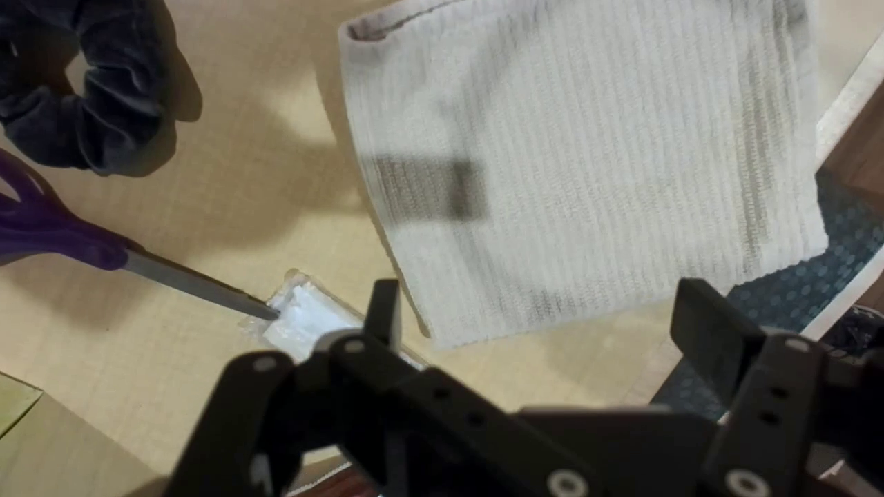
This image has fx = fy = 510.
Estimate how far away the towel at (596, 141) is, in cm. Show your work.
Actual size ≈ 22.4 cm
Edges: (366, 185), (814, 100)
Apparent size = √((814 - 366)² + (185 - 100)²) = 456 px
Depth = focal length × actual size / apparent size = 510 × 22.4 / 456 = 25.1 cm
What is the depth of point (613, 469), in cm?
8.1
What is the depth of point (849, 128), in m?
0.265
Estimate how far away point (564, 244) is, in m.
0.276
